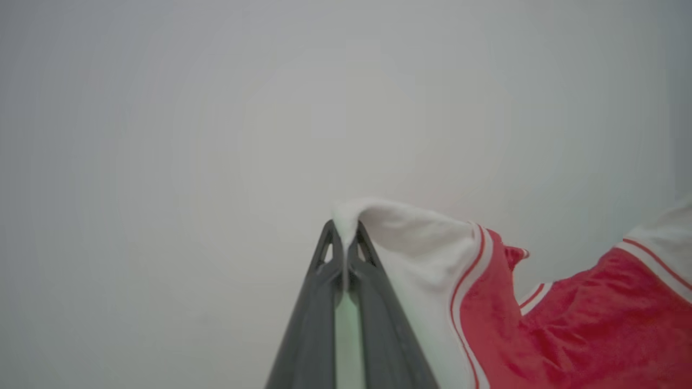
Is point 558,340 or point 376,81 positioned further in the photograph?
point 376,81

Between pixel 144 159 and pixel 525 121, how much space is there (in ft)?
1.69

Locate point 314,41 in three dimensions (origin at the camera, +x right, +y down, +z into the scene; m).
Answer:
(-0.042, -0.191, 0.348)

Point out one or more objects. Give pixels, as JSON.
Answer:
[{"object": "garment", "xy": [584, 319]}]

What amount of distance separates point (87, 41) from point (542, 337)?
57.2 centimetres

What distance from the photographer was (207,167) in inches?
12.84

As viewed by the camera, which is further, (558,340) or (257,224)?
(257,224)

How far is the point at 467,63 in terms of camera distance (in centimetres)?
37.7

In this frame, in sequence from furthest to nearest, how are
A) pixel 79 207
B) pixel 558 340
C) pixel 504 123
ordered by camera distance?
1. pixel 504 123
2. pixel 79 207
3. pixel 558 340

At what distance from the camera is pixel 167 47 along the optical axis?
31.4cm

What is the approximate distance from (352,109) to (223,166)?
7.21 inches

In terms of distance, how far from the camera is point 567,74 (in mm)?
382

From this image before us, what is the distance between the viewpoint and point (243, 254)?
33.0 centimetres

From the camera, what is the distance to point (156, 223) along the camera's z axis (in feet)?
1.03

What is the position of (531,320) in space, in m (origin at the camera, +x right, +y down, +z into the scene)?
(0.170, 0.123, 0.239)

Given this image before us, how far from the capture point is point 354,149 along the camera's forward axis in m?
0.36

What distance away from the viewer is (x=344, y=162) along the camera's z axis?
362mm

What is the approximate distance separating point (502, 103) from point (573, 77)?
0.12 m
